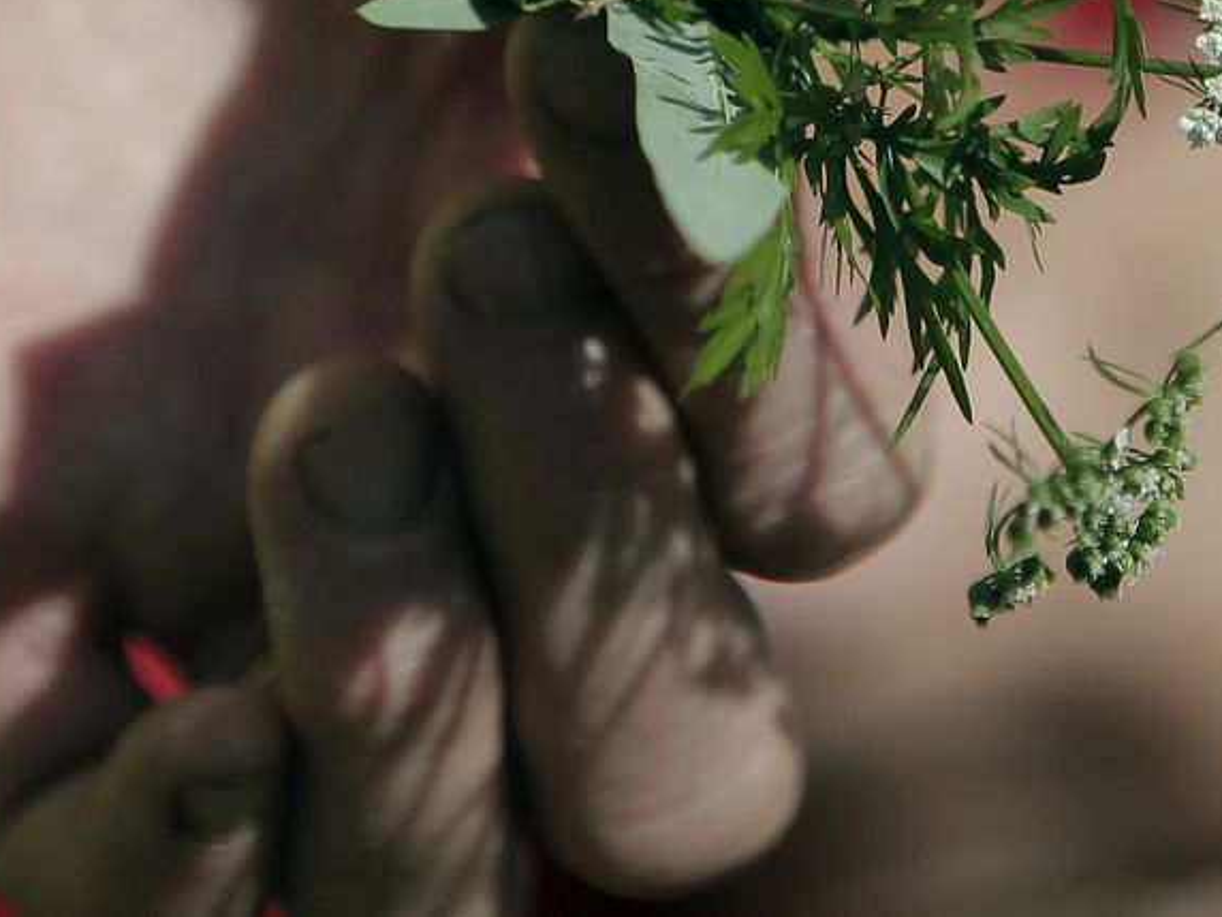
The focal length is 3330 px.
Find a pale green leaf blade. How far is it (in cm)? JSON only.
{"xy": [691, 133], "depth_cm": 27.8}
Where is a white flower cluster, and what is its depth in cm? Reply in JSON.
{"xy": [1105, 503], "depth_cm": 26.9}
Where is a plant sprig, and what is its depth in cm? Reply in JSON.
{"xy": [949, 135], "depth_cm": 27.9}
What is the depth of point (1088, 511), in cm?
26.8
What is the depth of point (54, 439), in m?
0.42
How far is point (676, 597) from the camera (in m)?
0.38
